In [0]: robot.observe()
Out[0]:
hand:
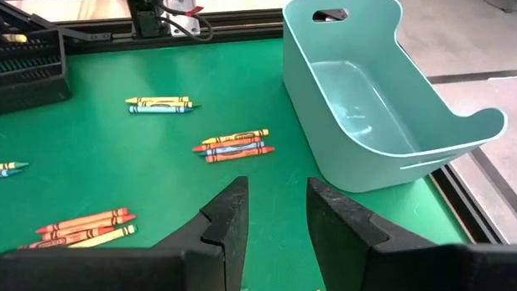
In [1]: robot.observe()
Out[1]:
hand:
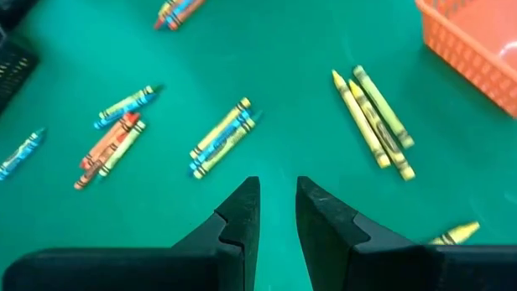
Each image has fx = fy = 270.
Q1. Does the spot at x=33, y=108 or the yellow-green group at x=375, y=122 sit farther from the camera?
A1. The spot at x=33, y=108

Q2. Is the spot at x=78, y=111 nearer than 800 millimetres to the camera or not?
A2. Yep

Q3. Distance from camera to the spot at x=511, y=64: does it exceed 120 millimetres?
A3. Yep

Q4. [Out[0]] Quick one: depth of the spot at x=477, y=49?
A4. 2096 millimetres

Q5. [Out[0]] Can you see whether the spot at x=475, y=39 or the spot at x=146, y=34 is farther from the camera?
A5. The spot at x=475, y=39

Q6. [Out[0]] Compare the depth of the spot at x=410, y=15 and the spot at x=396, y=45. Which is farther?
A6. The spot at x=410, y=15

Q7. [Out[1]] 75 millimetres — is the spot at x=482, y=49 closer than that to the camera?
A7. Nope

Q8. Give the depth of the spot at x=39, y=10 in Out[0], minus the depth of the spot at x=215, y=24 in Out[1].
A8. 222 millimetres

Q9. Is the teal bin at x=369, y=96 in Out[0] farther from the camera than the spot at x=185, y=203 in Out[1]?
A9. Yep

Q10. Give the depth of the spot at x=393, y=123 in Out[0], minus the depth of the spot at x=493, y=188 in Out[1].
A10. 225 millimetres

